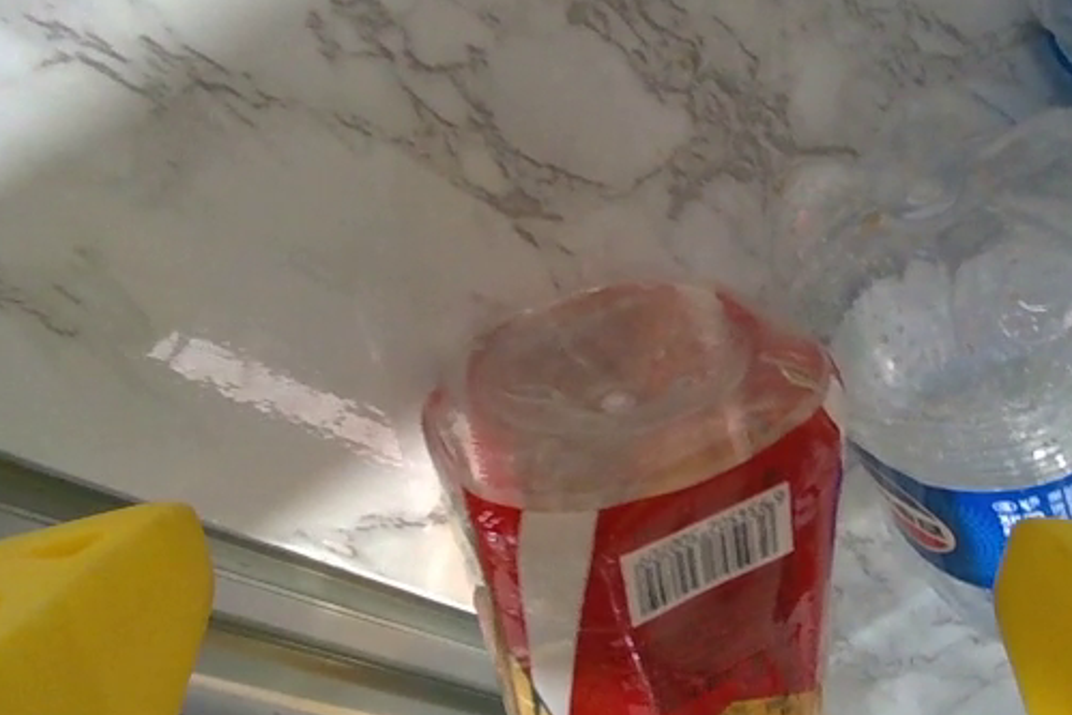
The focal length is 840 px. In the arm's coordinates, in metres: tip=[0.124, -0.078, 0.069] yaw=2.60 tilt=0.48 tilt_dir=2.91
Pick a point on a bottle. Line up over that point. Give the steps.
Bottle: pixel (980, 282)
Where the gripper would land: (556, 486)
Error right in the picture ≈ 0.075 m
Error up in the picture ≈ 0.013 m
Picture right, in the arm's axes = (cos(yaw), sin(yaw)) = (cos(2.60), sin(2.60)) = (-0.857, 0.516)
Picture up, in the arm's axes = (-sin(yaw), cos(yaw)) = (-0.516, -0.857)
Move = error right * picture right + error up * picture up = 0.075 * (-0.857, 0.516) + 0.013 * (-0.516, -0.857) = (-0.071, 0.028) m
Target = tip + move = (0.124, -0.078) + (-0.071, 0.028) = (0.053, -0.050) m
Length of the move = sqrt((-0.071)^2 + 0.028^2) = 0.076 m
Already lined up (within 0.02 m)? 0.076 >= 0.02, so no
